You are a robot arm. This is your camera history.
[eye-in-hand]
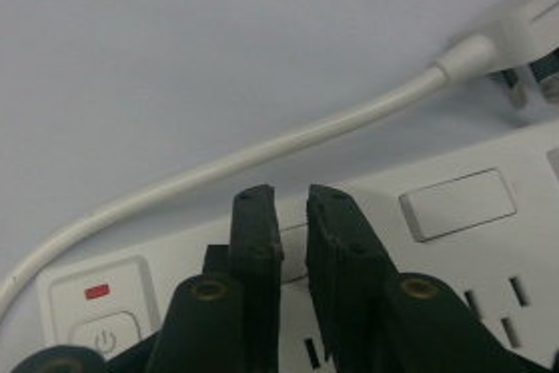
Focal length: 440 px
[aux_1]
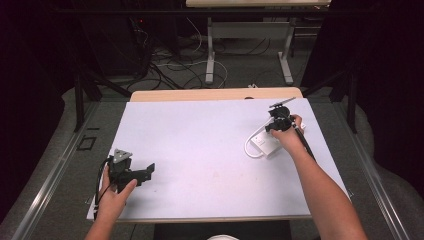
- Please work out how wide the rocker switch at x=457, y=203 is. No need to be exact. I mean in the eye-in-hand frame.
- 13 millimetres.
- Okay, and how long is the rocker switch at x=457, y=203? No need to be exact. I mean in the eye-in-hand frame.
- 29 millimetres.
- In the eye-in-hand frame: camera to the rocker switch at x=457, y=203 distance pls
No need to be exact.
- 120 millimetres.
